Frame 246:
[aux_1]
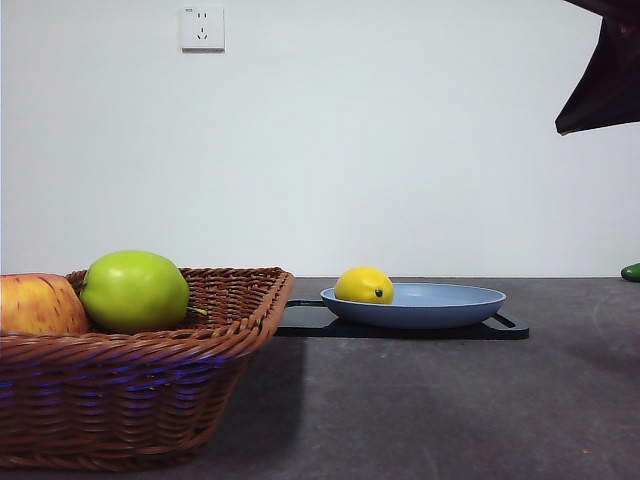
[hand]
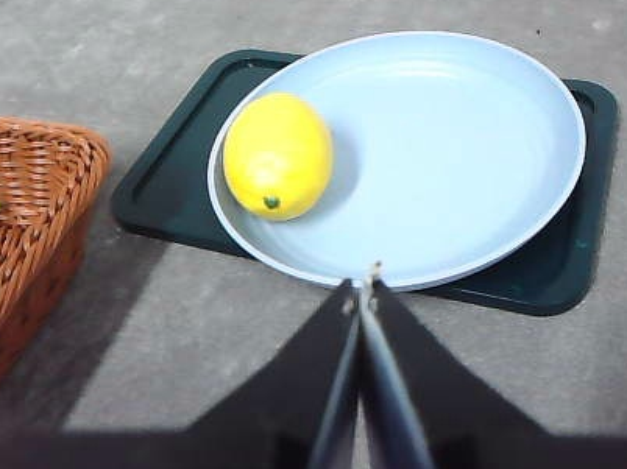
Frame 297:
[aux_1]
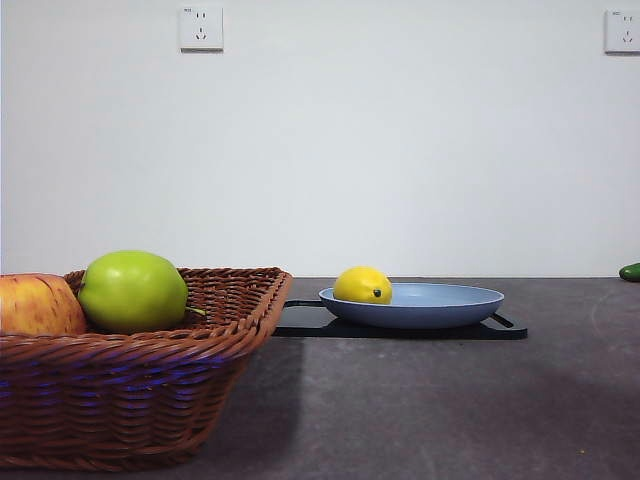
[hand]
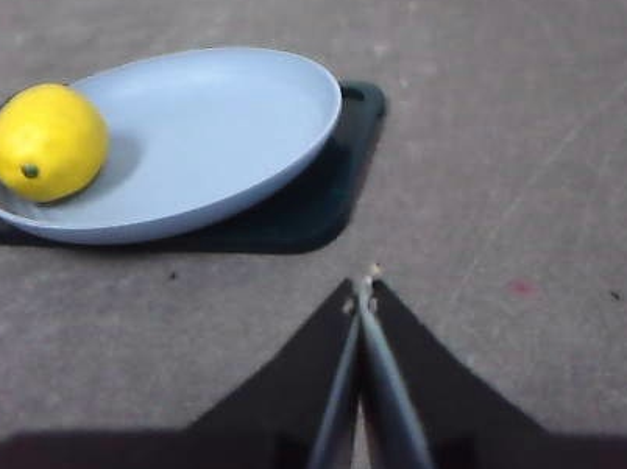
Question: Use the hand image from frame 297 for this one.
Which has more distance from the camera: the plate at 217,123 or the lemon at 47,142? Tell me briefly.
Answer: the plate

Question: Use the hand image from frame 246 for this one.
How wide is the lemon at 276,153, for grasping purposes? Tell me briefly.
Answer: Just about 5.9 cm.

